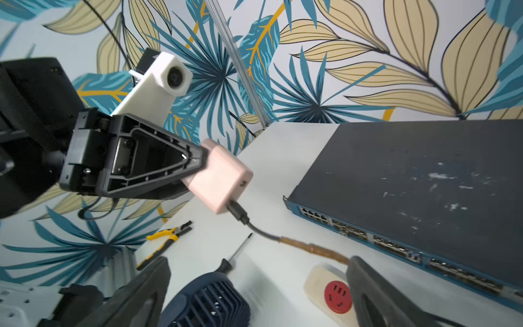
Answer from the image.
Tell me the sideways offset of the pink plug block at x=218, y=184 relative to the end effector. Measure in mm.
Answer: Just about 29mm to the left.
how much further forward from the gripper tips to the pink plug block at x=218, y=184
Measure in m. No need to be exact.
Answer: 0.05m forward.
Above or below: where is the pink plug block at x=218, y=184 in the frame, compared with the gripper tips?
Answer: The pink plug block at x=218, y=184 appears above the gripper tips in the frame.
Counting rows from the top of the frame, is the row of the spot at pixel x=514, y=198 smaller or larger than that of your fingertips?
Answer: The row number is smaller for the spot at pixel x=514, y=198.
